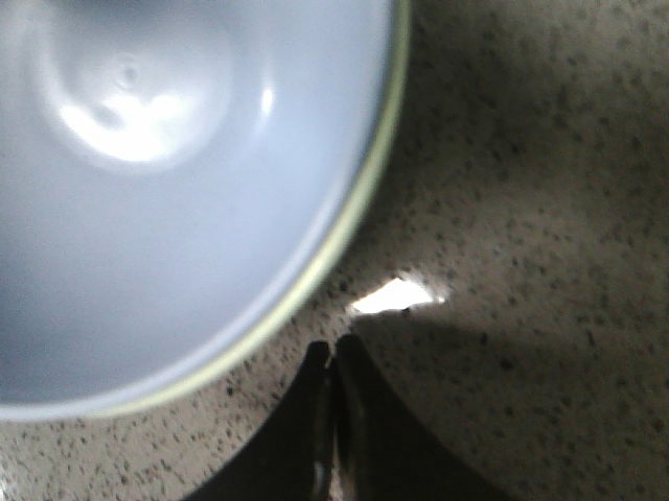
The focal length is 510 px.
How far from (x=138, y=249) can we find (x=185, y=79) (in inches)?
1.91

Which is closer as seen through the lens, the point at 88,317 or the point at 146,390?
the point at 146,390

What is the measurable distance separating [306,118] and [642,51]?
0.076 m

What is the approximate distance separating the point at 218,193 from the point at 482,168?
68 millimetres

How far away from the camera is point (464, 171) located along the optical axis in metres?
0.127

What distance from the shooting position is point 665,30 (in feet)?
0.373

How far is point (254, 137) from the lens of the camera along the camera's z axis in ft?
0.448

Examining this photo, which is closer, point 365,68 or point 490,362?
point 365,68

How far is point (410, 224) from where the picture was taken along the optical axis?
13.1cm

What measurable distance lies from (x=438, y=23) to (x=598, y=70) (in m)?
0.039

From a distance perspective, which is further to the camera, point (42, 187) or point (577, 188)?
point (42, 187)

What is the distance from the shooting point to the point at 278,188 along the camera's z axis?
0.127 m

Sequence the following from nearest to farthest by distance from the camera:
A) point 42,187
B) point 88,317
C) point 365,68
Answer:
point 365,68 → point 88,317 → point 42,187

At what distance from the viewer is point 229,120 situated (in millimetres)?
140

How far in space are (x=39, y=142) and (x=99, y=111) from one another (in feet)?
0.063

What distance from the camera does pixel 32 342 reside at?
108 millimetres

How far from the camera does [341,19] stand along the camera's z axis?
0.276ft

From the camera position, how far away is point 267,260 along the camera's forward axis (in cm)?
8.9

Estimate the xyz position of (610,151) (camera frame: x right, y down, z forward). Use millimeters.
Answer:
(63, -20, 117)

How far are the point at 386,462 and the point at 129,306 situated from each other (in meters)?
0.077

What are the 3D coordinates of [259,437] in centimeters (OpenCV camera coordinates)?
(-1.0, 2.9, 7.6)

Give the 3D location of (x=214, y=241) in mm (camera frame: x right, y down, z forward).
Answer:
(-30, 1, 131)

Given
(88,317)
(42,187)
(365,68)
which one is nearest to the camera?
(365,68)
